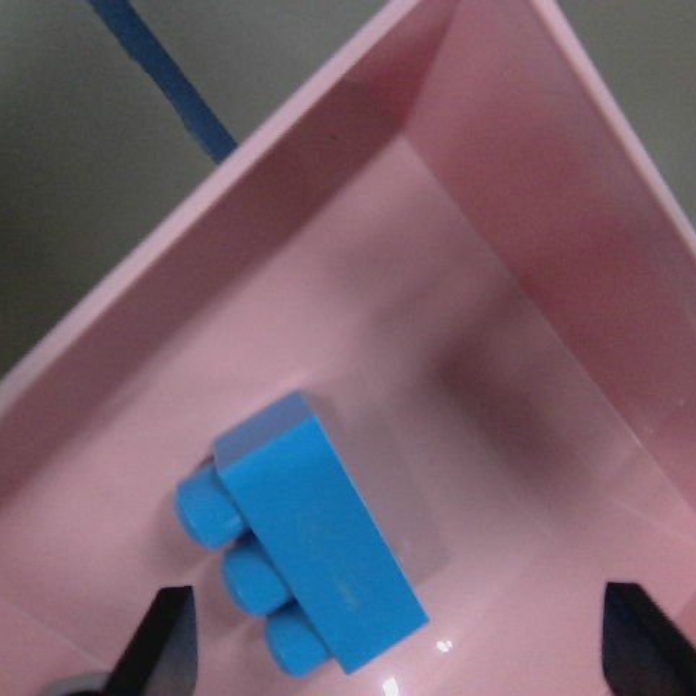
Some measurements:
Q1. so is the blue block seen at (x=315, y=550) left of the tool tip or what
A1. Yep.

